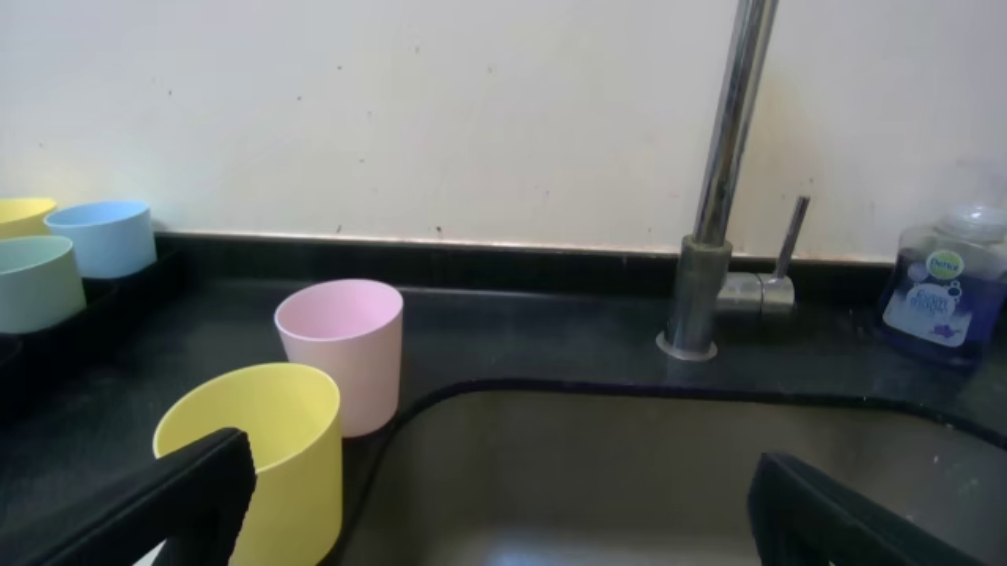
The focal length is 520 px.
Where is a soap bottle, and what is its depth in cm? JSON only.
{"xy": [944, 291], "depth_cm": 40.3}
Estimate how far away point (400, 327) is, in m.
0.331
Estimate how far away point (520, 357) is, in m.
0.418
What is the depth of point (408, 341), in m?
0.441
